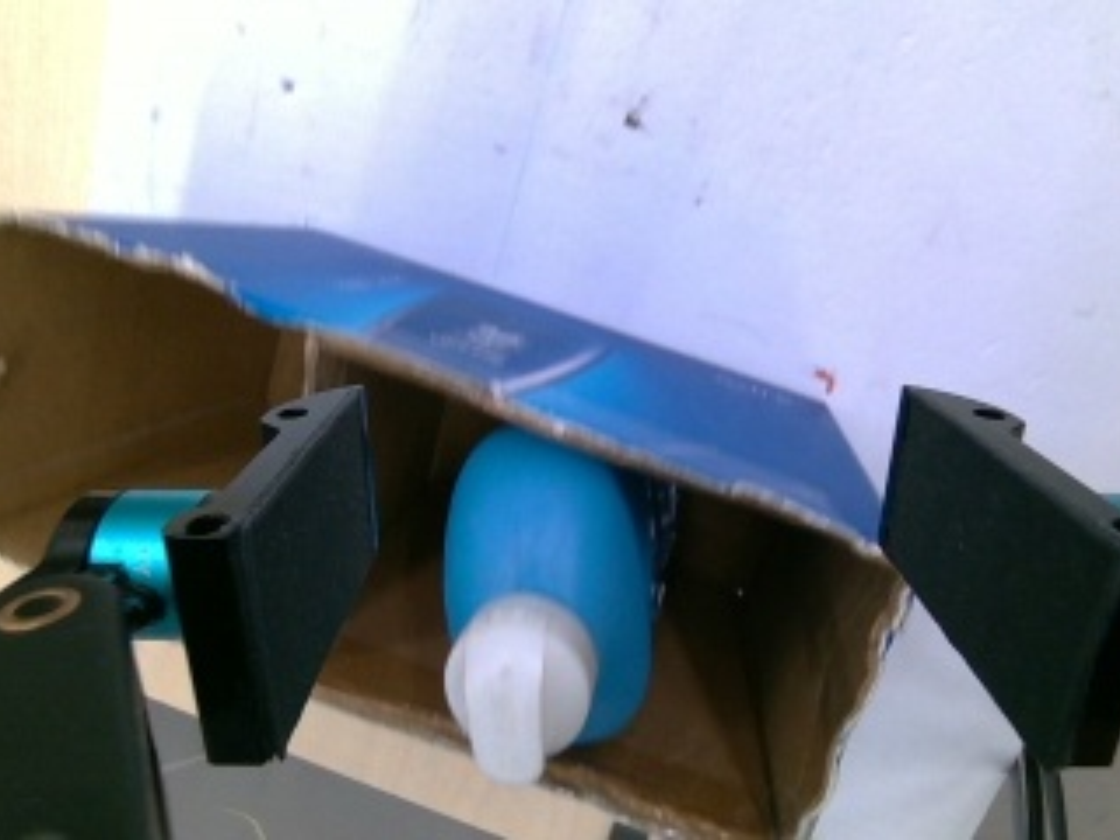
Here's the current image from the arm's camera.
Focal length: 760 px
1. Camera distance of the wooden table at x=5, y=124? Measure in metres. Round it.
~0.38 metres
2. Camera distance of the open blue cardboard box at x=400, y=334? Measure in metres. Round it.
~0.20 metres
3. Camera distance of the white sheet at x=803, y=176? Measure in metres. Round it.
~0.31 metres
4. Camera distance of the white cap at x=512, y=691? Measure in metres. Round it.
~0.16 metres
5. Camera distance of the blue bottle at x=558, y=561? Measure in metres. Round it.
~0.18 metres
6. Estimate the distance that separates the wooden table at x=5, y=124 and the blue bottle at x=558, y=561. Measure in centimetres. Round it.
~39 centimetres
